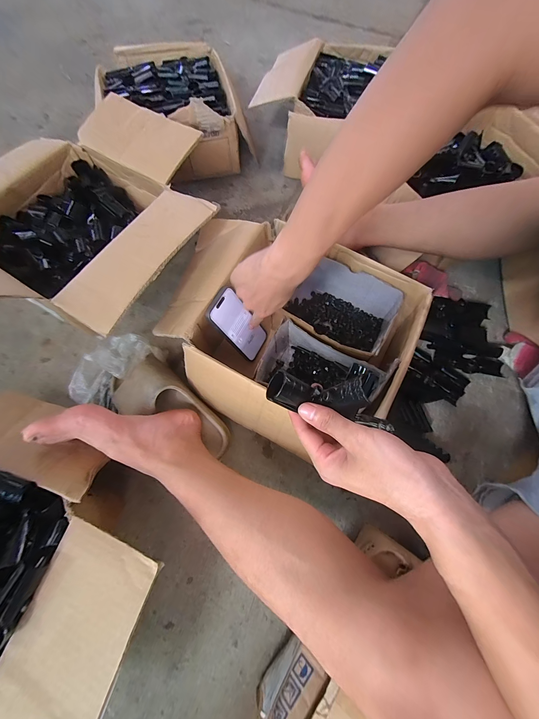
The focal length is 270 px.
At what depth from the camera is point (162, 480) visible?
38.1cm

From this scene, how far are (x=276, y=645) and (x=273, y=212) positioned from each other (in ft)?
2.805

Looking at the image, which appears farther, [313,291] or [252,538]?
[313,291]

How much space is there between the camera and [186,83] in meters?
0.719

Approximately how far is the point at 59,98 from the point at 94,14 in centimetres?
50.9

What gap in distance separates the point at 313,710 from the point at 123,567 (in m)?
0.250

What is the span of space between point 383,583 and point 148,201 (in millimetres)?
823

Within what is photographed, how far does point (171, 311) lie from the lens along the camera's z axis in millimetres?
519

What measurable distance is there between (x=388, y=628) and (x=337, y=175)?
15.92 inches

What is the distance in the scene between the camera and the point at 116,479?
0.452m

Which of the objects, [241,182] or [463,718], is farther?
[241,182]

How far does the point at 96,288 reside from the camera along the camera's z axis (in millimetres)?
440

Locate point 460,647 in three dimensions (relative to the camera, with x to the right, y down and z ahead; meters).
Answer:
(0.158, 0.237, 0.225)

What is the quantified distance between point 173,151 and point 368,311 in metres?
0.515

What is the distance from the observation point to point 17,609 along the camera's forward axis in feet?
0.953

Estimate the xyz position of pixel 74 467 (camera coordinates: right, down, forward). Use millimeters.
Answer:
(-272, 150, 381)

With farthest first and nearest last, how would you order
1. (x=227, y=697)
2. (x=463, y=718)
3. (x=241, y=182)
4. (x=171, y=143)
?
(x=241, y=182) → (x=171, y=143) → (x=227, y=697) → (x=463, y=718)

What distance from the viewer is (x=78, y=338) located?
575 millimetres

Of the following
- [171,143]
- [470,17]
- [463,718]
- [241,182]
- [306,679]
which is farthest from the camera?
[241,182]

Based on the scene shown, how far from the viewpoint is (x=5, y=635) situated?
280 millimetres

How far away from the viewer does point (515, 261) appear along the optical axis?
59.4 cm

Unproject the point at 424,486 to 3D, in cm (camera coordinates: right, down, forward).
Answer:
(11.5, 9.5, 20.3)

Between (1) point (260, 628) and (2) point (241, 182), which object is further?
(2) point (241, 182)
